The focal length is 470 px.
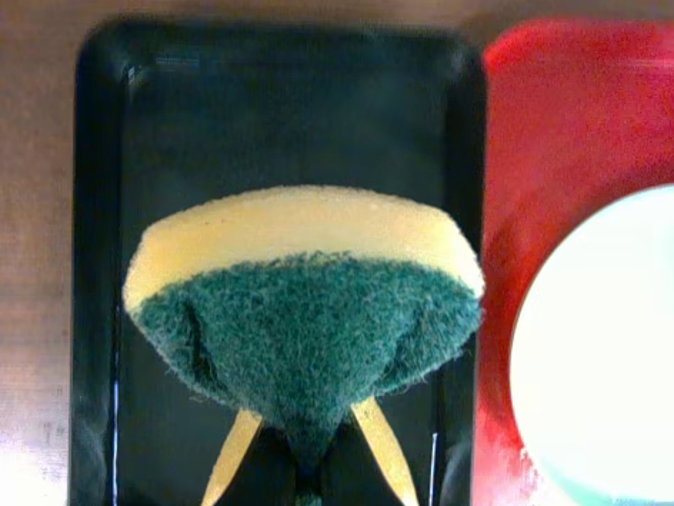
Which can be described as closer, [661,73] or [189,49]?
[189,49]

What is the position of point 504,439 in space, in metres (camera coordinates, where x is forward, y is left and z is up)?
(0.261, -0.093, -0.104)

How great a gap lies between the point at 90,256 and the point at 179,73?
10.7 cm

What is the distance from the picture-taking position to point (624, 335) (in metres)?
0.264

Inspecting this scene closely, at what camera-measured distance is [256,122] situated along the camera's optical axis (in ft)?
0.810

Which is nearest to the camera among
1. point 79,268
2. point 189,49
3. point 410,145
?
point 79,268

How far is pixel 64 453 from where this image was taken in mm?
244

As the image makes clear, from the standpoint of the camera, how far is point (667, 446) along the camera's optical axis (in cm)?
26.7

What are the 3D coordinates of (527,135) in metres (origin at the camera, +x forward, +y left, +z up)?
(0.259, -0.104, 0.065)

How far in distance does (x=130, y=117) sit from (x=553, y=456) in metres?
0.295

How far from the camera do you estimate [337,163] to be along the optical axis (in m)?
0.251

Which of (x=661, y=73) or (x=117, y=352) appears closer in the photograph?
(x=117, y=352)

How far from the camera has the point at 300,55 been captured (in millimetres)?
235

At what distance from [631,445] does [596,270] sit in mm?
100

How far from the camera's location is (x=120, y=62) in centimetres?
22.4

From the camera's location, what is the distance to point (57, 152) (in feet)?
0.794

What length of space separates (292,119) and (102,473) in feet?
0.685

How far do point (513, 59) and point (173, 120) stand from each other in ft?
0.610

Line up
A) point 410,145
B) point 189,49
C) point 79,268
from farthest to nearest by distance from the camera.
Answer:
point 410,145 > point 189,49 > point 79,268

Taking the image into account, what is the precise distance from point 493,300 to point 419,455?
0.094m

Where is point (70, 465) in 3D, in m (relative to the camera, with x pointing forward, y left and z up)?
(0.202, 0.121, -0.096)

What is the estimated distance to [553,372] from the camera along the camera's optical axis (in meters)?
0.261

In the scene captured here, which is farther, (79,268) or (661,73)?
(661,73)
